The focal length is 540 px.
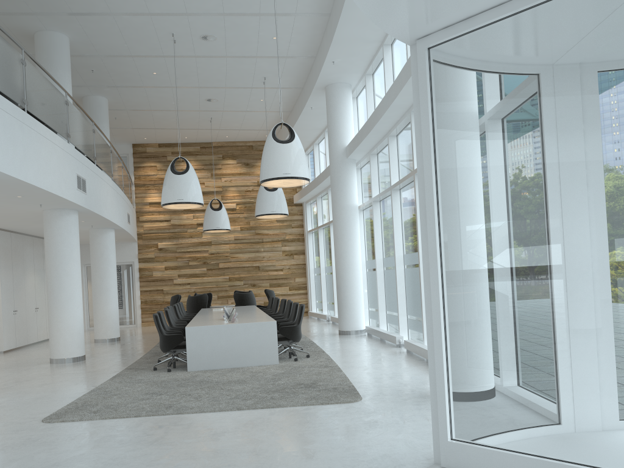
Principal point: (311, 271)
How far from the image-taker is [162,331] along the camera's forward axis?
8.95 meters

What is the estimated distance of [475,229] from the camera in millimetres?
3710

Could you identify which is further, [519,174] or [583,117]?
[519,174]

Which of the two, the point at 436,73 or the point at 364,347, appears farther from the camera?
the point at 364,347

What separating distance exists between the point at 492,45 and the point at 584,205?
48.8 inches

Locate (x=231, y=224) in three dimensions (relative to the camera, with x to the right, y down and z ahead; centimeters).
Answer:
(-299, -175, 2019)

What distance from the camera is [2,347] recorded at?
13.3 metres

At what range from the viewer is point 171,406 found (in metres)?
6.37

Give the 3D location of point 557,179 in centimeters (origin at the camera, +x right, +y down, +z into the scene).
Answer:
(150, -56, 331)

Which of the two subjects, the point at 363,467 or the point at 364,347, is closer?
the point at 363,467

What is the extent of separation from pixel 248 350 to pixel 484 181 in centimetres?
611

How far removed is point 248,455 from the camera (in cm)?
444

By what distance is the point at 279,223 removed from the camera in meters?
20.4

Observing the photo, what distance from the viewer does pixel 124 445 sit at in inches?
194

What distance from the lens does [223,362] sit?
8.94 meters

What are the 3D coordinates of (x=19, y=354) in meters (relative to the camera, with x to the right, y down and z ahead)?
(-6.92, 1.97, 12.77)

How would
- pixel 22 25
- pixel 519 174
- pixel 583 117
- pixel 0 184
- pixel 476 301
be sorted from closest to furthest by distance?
pixel 583 117
pixel 519 174
pixel 476 301
pixel 0 184
pixel 22 25

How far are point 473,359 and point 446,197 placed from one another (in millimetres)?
1157

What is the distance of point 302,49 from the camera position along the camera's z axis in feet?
40.8

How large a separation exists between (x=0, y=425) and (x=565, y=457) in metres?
5.65

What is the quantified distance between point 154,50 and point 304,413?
9685 mm

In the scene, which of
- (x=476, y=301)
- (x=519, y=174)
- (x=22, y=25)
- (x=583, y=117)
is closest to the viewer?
(x=583, y=117)

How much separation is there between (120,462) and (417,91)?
3.77 m
